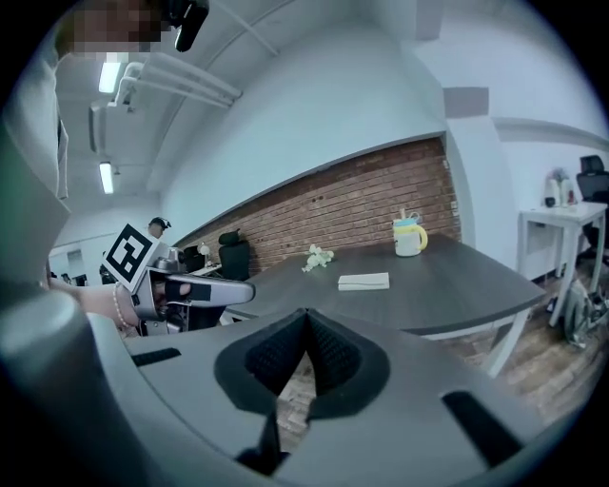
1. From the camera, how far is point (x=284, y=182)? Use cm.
121.2 cm.
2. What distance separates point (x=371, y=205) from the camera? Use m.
1.033 m from the camera.
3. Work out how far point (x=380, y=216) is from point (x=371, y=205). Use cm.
About 10.4 cm, straight-line.
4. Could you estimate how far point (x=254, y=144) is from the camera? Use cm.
I'd estimate 123.7 cm.
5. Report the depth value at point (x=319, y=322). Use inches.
I'd say 3.5 in.
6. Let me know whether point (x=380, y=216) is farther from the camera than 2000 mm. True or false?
false
